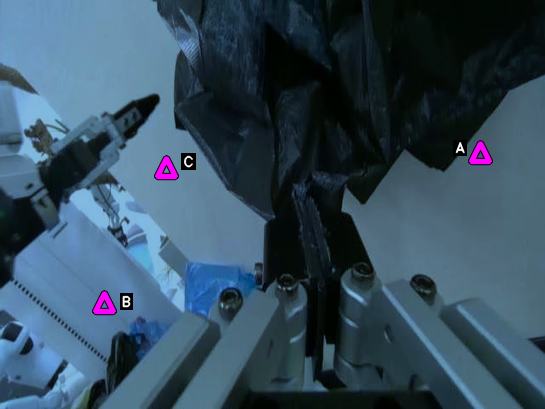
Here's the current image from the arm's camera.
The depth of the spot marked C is 54 centimetres.
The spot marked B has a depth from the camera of 101 centimetres.
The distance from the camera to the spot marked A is 34 centimetres.
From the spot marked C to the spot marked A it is 50 centimetres.
